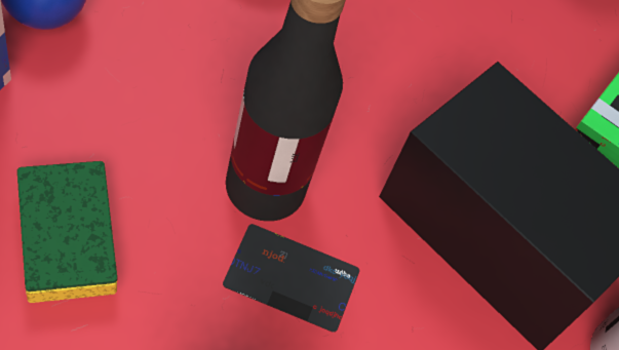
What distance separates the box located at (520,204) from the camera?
69 centimetres

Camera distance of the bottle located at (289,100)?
63 centimetres

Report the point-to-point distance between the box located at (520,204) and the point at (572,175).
5 centimetres

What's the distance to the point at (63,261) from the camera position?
69 centimetres

